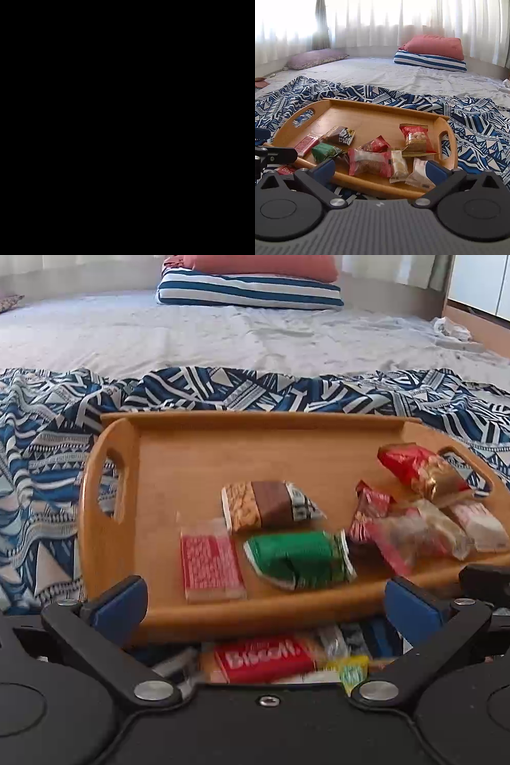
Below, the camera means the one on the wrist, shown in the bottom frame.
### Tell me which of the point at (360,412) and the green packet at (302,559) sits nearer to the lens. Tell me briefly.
The green packet at (302,559), by the look of it.

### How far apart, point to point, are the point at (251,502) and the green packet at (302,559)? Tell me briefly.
Straight line: 0.071 m.

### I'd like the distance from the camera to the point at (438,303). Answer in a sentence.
The depth is 1.488 m.

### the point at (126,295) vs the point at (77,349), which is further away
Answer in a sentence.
My answer is the point at (126,295).

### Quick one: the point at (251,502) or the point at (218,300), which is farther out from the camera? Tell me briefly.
Looks like the point at (218,300).

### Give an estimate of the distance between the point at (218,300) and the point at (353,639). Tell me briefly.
Estimated: 1.144 m.

